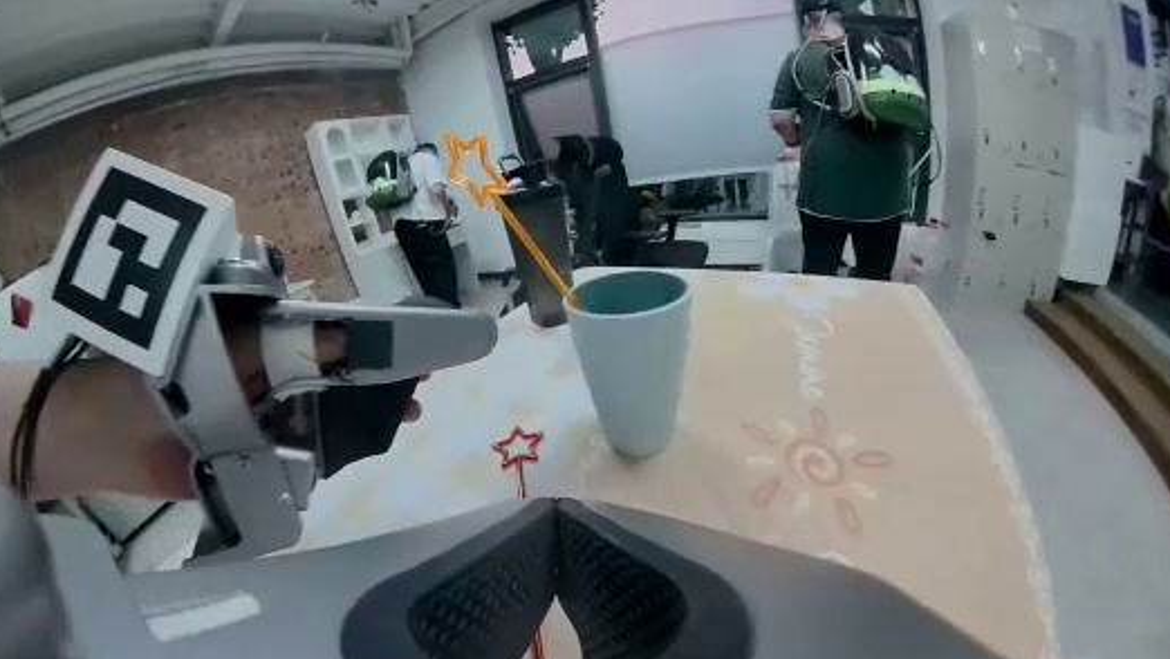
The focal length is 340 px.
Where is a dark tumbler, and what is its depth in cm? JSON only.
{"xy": [541, 211], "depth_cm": 40.2}
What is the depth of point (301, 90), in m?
2.20
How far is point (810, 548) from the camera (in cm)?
14.7
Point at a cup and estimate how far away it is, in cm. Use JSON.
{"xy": [630, 319], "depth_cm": 17.8}
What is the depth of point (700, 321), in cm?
40.5
